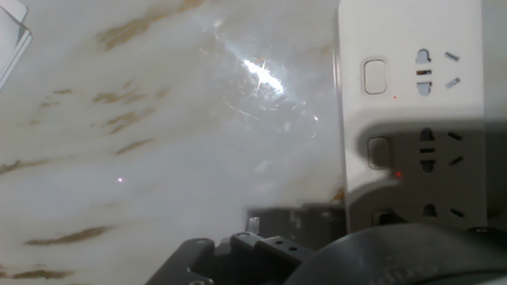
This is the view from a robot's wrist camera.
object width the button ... 12 mm
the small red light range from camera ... 206 mm
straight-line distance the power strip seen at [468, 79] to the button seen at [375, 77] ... 49 mm
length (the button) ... 19 mm
